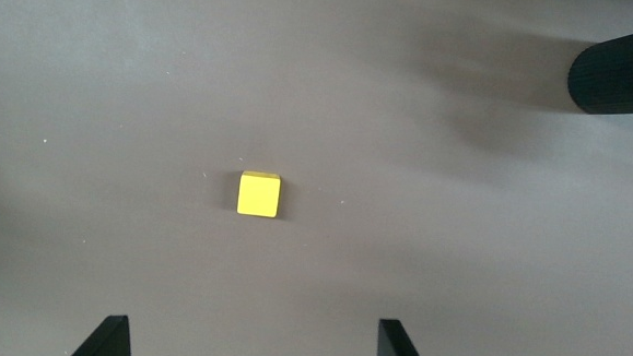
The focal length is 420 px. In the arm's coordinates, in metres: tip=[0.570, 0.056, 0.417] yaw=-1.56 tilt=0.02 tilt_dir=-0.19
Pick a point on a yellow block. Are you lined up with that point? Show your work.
Yellow block: at (259, 187)
Spot straight below the gripper: (273, 195)
Offset right in the image ≈ -0.017 m
Offset up in the image ≈ 0.010 m
Image right, in the arm's axes = (cos(yaw), sin(yaw)) = (cos(-1.56), sin(-1.56)) = (0.011, -1.000)
Image up, in the arm's axes = (-sin(yaw), cos(yaw)) = (1.000, 0.011)
Move = offset right × image right + offset up × image up = -0.017 × (0.011, -1.000) + 0.010 × (1.000, 0.011) = (0.010, 0.017) m
New position = tip + move = (0.570, 0.056) + (0.010, 0.017) = (0.580, 0.073) m
Length of the move = √(0.010² + 0.017²) = 0.01972 m
Lined up (within 0.02 m)? 0.01972 < 0.02, so yes
